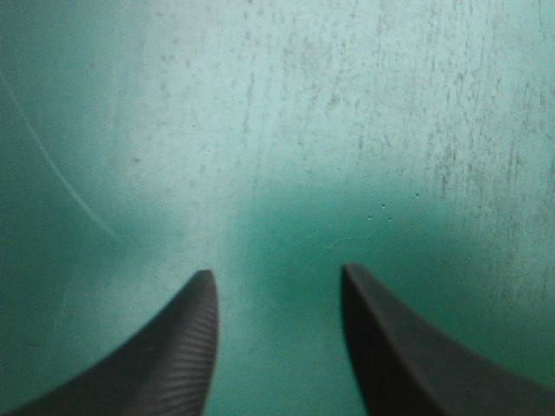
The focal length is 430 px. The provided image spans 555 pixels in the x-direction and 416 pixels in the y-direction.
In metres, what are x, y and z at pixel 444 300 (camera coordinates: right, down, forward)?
(0.126, 0.084, 0.320)

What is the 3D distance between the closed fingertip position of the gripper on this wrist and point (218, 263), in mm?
132

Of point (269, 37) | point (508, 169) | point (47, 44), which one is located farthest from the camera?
point (508, 169)

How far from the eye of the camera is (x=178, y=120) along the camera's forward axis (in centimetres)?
23.7

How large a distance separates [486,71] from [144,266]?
0.952 feet

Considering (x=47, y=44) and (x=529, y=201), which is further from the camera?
(x=529, y=201)

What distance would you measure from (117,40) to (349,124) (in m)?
0.148

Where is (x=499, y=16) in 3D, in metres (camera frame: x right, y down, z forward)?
(0.179, -0.136, 0.344)

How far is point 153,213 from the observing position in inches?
9.11

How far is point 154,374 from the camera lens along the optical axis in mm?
70

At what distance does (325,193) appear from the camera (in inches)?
10.90

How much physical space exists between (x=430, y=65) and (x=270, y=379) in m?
0.241

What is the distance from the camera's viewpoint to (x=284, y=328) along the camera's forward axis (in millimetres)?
264

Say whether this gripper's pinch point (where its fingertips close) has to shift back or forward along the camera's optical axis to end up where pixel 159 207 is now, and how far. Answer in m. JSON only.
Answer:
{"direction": "forward", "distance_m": 0.113}

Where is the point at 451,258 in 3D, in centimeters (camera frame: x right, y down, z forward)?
(13.2, 5.4, 32.3)

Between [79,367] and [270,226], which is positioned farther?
[270,226]

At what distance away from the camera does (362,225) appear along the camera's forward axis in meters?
0.289

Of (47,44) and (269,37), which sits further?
(269,37)

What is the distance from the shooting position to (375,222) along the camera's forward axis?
294 millimetres

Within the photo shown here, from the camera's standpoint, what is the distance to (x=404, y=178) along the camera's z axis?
0.304m

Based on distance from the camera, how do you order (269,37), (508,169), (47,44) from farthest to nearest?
(508,169) > (269,37) > (47,44)

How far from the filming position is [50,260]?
21.1 centimetres

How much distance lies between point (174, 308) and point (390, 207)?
230 mm

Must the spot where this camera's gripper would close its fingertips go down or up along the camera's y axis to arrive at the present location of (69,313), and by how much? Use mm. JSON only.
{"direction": "down", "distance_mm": 31}

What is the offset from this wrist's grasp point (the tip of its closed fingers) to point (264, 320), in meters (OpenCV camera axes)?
(-0.007, 0.049, 0.139)

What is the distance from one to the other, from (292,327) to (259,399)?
1.78 inches

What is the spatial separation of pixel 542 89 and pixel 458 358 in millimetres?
369
